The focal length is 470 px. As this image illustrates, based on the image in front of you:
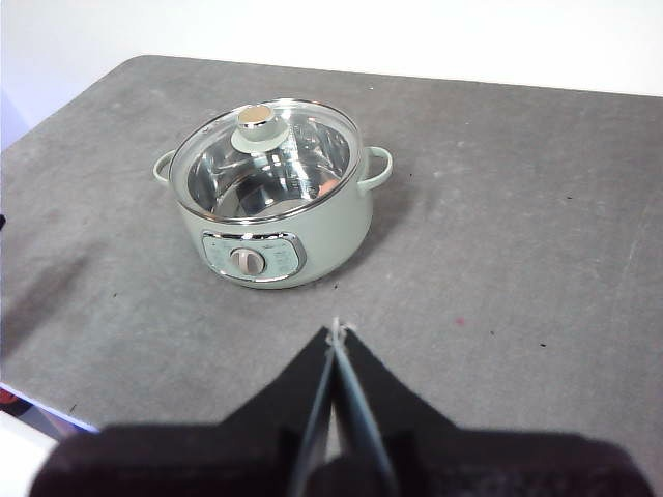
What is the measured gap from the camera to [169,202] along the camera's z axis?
2.457ft

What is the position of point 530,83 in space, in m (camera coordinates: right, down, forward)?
(0.348, -0.299, 0.855)

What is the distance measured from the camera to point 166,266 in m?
0.656

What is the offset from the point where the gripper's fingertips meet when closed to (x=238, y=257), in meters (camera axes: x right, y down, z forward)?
(-0.115, -0.014, 0.396)

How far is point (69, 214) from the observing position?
0.758 metres

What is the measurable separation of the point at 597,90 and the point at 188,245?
2.400 feet

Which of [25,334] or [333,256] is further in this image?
[25,334]

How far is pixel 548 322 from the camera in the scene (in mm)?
524

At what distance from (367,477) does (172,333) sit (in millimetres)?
541

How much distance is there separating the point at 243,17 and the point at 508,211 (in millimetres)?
711

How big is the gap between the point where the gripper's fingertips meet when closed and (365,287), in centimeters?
45.9

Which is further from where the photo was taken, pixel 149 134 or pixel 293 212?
pixel 149 134

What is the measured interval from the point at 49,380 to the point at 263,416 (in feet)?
1.937

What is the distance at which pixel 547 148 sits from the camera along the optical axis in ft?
2.376

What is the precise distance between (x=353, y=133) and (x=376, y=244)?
0.154 m

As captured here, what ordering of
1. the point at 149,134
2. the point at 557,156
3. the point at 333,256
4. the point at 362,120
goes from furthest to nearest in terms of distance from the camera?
1. the point at 149,134
2. the point at 362,120
3. the point at 557,156
4. the point at 333,256

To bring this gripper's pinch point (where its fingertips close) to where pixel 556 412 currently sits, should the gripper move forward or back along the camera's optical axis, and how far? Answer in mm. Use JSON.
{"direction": "forward", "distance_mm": 324}

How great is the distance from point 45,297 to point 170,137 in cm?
37.2

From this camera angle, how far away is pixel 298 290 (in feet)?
1.967

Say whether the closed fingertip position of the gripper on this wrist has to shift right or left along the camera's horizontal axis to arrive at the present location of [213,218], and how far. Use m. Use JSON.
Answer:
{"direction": "left", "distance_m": 0.139}

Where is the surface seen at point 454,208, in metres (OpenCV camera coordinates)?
(0.163, -0.055, 0.664)

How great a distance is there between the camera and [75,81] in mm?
1333

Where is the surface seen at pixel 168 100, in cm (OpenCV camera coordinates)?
(-35.7, -30.5, 97.7)

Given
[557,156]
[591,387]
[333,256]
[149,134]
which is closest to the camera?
[591,387]

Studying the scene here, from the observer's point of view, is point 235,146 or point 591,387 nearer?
point 591,387

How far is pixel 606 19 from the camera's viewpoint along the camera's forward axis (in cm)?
73.6

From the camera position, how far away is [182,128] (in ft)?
2.935
